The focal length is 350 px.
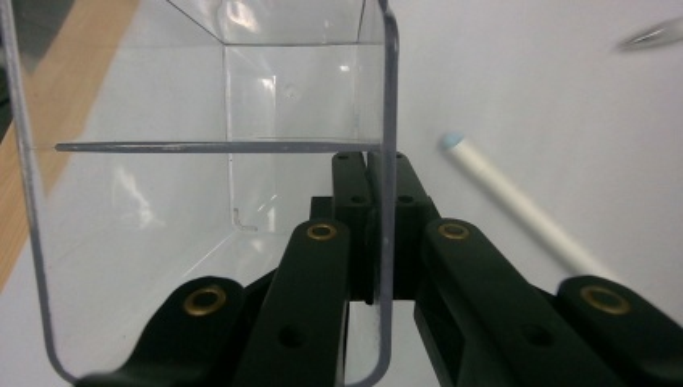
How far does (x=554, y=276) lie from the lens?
19.0 cm

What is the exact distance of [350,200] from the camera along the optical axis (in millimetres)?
91

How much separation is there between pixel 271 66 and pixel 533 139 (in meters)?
0.172

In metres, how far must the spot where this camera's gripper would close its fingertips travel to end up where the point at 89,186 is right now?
0.091

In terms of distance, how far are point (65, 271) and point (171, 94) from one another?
0.369 feet

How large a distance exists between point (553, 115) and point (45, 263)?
23.9cm

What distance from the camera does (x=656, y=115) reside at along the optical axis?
7.52 inches

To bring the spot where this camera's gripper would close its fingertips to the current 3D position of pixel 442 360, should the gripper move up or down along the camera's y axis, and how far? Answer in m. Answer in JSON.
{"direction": "down", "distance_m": 0.032}

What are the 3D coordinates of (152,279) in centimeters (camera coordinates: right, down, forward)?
(-8.7, 4.0, 16.1)

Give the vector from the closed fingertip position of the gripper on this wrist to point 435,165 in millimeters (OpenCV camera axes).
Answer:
(47, -19, 101)

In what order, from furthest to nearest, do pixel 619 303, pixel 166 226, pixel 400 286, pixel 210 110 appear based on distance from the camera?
pixel 210 110, pixel 166 226, pixel 400 286, pixel 619 303

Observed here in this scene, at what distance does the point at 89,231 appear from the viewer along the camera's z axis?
111 mm

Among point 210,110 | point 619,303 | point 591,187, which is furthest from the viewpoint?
point 210,110

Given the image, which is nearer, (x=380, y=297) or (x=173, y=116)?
(x=380, y=297)

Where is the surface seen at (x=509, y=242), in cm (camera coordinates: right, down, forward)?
(9.5, 2.8, 19.8)

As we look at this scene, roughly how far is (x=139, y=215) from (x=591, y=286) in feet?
0.524

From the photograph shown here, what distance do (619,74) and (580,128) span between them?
3.7 cm

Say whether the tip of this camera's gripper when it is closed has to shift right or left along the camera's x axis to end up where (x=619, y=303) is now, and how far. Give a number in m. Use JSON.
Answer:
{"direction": "right", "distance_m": 0.039}

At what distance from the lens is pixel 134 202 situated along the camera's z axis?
146 mm

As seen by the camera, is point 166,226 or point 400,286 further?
point 166,226

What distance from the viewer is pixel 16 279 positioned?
26.8 centimetres

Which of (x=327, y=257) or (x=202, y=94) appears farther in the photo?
(x=202, y=94)

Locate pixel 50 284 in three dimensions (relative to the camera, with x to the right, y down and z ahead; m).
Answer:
(-0.079, 0.025, 0.094)

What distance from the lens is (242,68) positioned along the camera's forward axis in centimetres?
23.5

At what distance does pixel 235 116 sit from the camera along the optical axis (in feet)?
0.778

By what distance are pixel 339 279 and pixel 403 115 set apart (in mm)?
174

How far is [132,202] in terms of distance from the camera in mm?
144
